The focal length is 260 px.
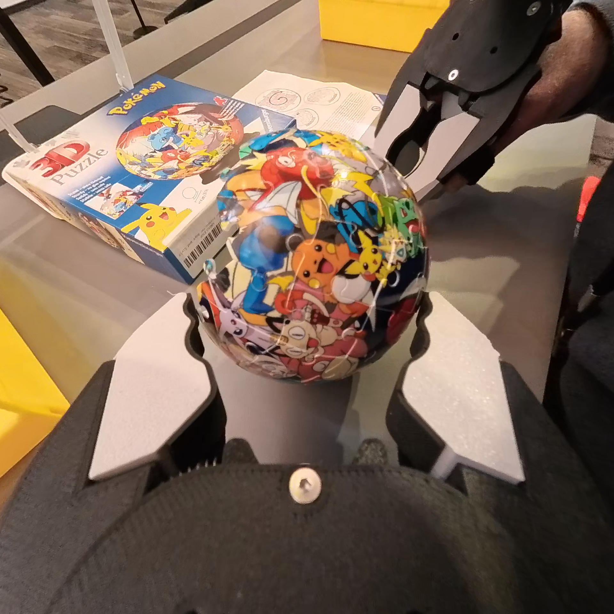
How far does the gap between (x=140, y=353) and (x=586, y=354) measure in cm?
23.1

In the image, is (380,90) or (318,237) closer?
(318,237)

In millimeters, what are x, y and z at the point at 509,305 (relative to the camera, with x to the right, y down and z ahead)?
(162, -1, 206)

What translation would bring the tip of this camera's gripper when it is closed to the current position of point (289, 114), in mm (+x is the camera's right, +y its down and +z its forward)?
(-24, -249, 204)

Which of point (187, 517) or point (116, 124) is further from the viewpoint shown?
point (116, 124)

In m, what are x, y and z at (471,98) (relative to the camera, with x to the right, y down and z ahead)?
(0.113, -0.143, 0.177)

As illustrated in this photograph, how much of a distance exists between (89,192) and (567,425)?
1.270ft

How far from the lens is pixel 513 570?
0.129 feet

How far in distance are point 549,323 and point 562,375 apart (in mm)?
44

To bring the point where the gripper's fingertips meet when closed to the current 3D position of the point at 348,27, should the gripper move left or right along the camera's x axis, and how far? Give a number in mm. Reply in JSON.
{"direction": "right", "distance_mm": 68}

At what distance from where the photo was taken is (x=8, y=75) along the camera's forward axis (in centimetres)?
213.8

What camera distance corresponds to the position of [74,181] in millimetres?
221

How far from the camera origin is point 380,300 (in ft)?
0.32

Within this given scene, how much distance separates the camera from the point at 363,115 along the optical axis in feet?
1.11

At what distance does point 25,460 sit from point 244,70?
0.55 m

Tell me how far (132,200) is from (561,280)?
0.36 meters

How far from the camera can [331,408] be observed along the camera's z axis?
0.18 meters

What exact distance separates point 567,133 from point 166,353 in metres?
0.47

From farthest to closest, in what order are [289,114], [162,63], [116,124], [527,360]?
[162,63]
[289,114]
[116,124]
[527,360]

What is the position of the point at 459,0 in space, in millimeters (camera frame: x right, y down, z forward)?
(99, -200, 168)

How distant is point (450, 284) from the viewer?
0.713ft

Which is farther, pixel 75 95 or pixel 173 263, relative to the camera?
pixel 75 95

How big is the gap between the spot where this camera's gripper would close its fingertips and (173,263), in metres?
0.12

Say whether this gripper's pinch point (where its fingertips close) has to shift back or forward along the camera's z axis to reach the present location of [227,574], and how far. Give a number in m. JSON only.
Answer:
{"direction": "back", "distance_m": 0.104}

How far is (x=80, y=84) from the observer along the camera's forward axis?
419 mm

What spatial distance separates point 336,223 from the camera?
0.09 meters

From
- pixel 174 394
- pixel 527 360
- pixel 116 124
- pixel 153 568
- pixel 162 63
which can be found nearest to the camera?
pixel 153 568
